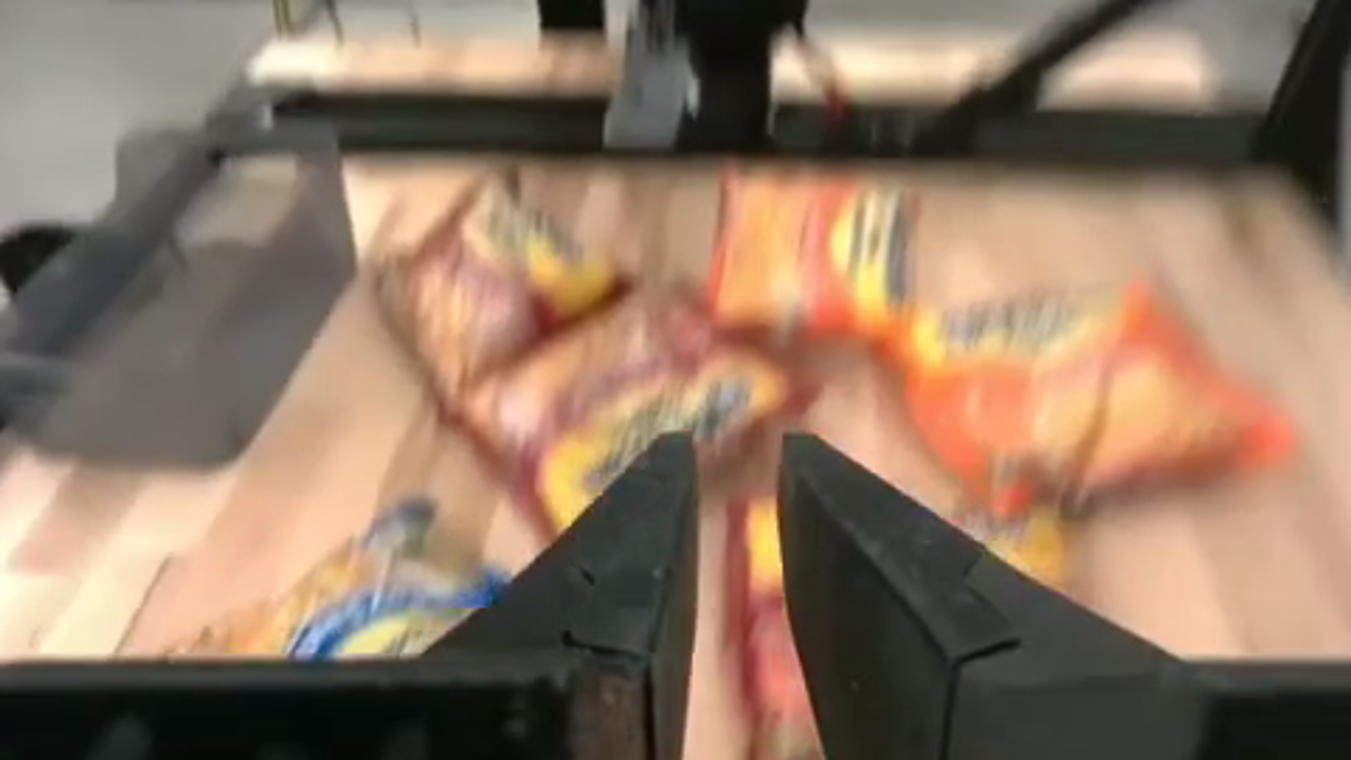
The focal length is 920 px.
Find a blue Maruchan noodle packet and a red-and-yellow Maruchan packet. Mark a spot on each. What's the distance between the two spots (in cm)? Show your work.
Blue Maruchan noodle packet: at (395, 586), depth ≈ 34.9 cm
Red-and-yellow Maruchan packet: at (812, 232), depth ≈ 51.6 cm
Difference in the image plane ≈ 24.1 cm
Depth difference = 51.6 - 34.9 = 16.7 cm
Distance = √(difference in the image plane² + depth difference²) = √(24.1² + 16.7²) = 29.3 cm
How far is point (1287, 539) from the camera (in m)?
0.39
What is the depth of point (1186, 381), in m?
0.42
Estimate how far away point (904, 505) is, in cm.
8.5
